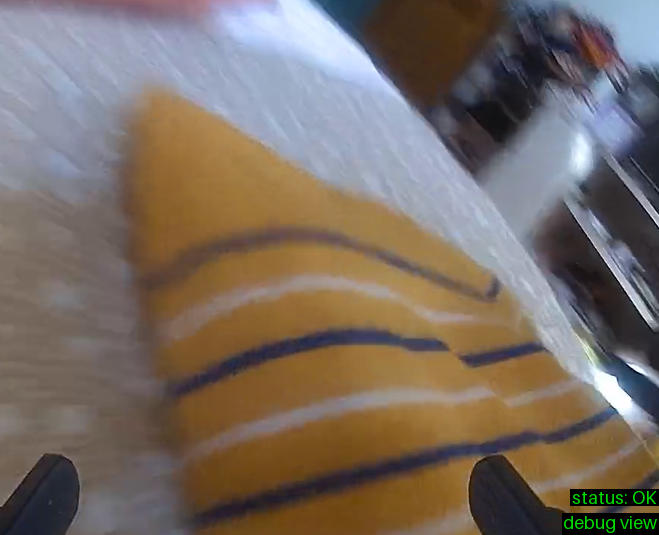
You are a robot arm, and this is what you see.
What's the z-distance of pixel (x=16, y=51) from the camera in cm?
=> around 26.5 cm
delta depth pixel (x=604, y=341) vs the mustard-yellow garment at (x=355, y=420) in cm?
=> around 134.0 cm
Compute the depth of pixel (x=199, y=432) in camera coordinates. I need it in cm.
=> around 14.4 cm
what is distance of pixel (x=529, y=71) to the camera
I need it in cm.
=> around 190.3 cm
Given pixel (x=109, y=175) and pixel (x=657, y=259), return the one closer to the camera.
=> pixel (x=109, y=175)
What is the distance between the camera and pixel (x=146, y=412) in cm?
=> around 15.4 cm
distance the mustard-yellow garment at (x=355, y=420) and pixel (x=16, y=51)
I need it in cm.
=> around 34.8 cm
